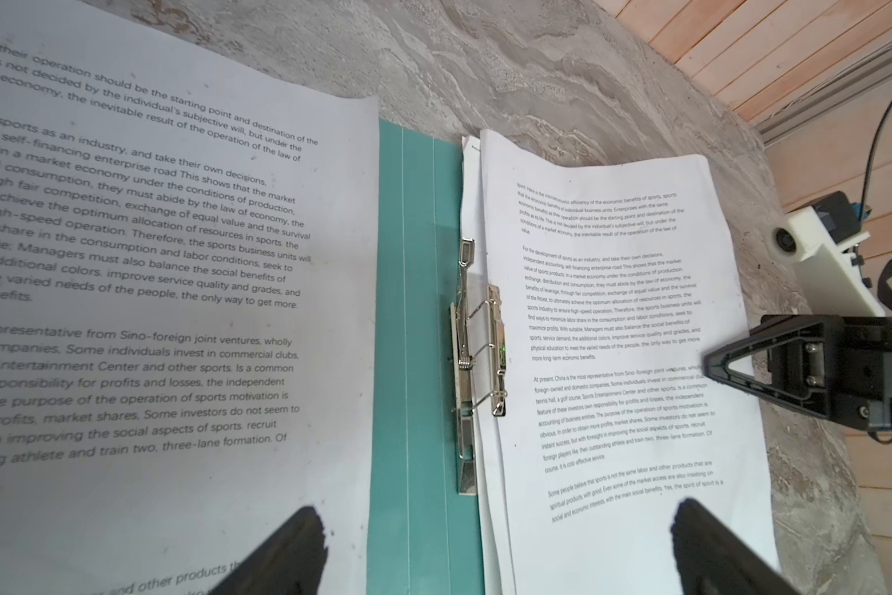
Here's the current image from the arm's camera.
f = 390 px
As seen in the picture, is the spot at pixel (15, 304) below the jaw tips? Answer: No.
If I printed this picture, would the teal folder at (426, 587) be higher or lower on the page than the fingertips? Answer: Lower.
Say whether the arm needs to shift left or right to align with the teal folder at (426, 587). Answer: Left.
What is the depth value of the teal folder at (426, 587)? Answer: About 18.4 cm.
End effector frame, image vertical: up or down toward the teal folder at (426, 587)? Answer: Down.
